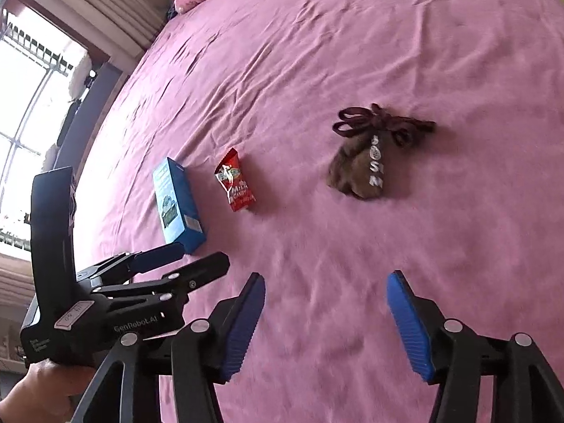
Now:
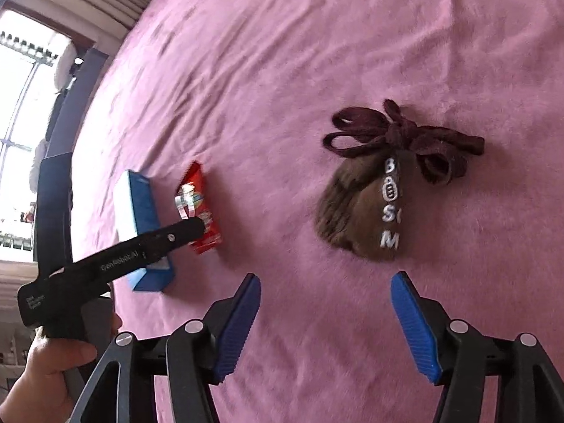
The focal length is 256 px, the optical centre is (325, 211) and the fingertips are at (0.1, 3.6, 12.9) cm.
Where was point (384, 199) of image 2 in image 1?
[371, 157]
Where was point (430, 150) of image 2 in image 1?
[398, 127]
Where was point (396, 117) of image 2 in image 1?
[378, 112]
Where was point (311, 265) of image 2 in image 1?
[323, 208]
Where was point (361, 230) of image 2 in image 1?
[358, 176]
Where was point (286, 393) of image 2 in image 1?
[300, 317]
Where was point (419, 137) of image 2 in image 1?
[392, 120]
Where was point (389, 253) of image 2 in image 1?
[377, 190]
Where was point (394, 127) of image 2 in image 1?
[377, 117]
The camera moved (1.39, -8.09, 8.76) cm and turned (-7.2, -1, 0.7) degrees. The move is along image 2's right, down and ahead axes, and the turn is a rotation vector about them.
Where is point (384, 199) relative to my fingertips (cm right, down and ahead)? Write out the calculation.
Same point in image 1: (371, 157)
Lens distortion: small
With the camera's turn undone = (371, 157) rotated by (7.2, 1, -0.7) degrees = (376, 121)
Disparity in y = 121 - 199 = -78 px
Pixels from centre = 121 - 211 = -90 px
Depth = (focal length * move down - pixels from centre * move ahead) / disparity = (256 * (-8.09) - (-90) * 8.76) / (-78) = (-2071.04 - (-788.4)) / (-78) = -1282.64 / (-78) = 16.4 cm
Right of the camera = (x - centre x) * depth / focal length = (384 - 325) * 16.4 / 256 = 3.8 cm
Down from the camera = (y - centre y) * depth / focal length = (199 - 211) * 16.4 / 256 = -0.8 cm
Offset = (right, down, depth) - fingertips = (3.8, -0.8, 16.4) - (0.1, 3.6, 12.9) = (3.7, -4.4, 3.5) cm
If I closed now, would that point be between the fingertips? no
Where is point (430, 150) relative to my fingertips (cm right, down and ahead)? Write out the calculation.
Same point in image 1: (398, 127)
Lens distortion: too large to triangulate
Depth ~ 14.3 cm
Right of the camera ~ 6.4 cm
Down from the camera ~ -3.7 cm
Offset = (right, down, depth) - fingertips = (6.4, -3.7, 14.3) - (0.1, 3.6, 12.9) = (6.3, -7.3, 1.4) cm
If I closed now, would that point be between the fingertips? no
